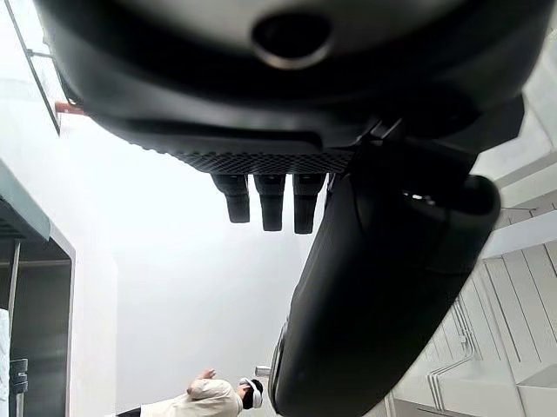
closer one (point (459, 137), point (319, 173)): point (459, 137)
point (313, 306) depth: 7.2 centimeters
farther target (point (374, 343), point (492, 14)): point (374, 343)
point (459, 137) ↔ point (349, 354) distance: 6.0 centimeters
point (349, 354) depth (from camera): 7.2 centimeters
